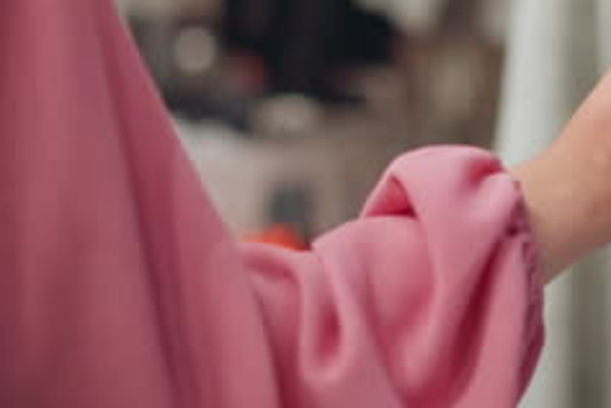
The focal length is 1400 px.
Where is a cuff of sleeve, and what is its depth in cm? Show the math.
Location: (532, 285)
Edges: (511, 176), (527, 386)
Span in pixels = √((527 - 511)² + (386 - 176)²) = 211 px
Real span ≈ 9.5 cm
Depth = focal length · real span / span in pixels = 1400 · 9.5 / 211 = 63.0 cm
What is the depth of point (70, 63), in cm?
54.8
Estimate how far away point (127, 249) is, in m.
0.55
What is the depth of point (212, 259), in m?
0.58
